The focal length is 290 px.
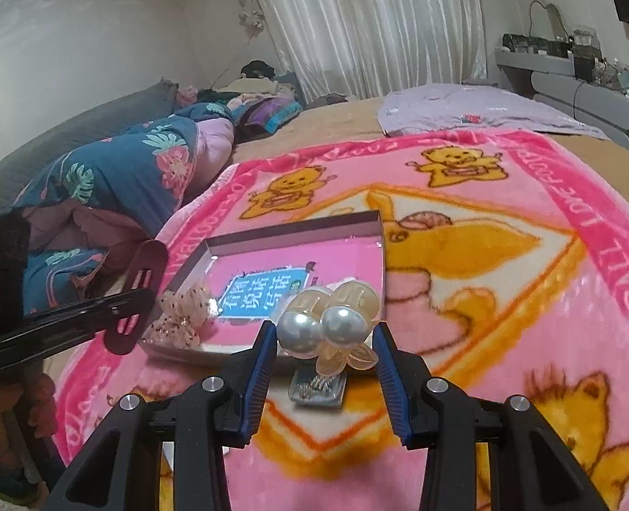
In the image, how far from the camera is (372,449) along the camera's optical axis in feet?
0.58

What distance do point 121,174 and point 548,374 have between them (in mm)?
778

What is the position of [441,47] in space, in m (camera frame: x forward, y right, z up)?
(1.944, 1.153, 1.944)

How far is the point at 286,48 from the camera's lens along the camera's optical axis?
223.0 centimetres

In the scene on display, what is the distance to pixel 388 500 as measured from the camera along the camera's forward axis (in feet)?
0.46

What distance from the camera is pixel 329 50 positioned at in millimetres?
2179

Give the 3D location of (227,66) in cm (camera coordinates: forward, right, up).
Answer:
(235.8, -90.6, 192.2)

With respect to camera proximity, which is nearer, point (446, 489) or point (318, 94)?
point (446, 489)

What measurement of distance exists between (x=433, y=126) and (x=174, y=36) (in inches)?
106.69

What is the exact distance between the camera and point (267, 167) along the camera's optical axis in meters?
0.75

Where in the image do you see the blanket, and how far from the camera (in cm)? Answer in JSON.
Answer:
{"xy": [561, 326], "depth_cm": 19.6}

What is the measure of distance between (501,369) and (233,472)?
245 millimetres

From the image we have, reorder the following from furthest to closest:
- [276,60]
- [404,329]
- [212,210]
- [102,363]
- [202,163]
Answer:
[276,60] > [202,163] > [212,210] > [102,363] > [404,329]

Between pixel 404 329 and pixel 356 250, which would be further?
pixel 356 250

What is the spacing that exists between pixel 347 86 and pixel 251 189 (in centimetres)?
226.7

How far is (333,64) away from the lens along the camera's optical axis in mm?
2272

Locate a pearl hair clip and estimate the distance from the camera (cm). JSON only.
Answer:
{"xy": [327, 326], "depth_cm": 10.5}

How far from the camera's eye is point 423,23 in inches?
71.63

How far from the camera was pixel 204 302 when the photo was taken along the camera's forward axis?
1.060 ft
